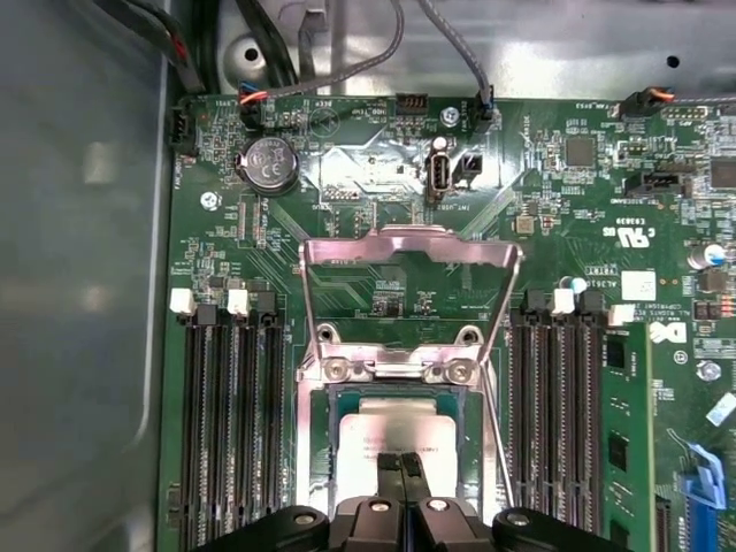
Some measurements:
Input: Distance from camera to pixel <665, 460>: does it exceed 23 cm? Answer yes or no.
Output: No.
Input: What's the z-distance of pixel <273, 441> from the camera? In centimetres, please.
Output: 17.2 cm.
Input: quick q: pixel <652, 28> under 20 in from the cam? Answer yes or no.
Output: Yes.
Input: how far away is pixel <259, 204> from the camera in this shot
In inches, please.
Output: 7.1 in.
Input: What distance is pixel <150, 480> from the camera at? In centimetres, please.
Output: 17.0 cm.
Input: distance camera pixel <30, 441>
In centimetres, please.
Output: 11.1 cm.
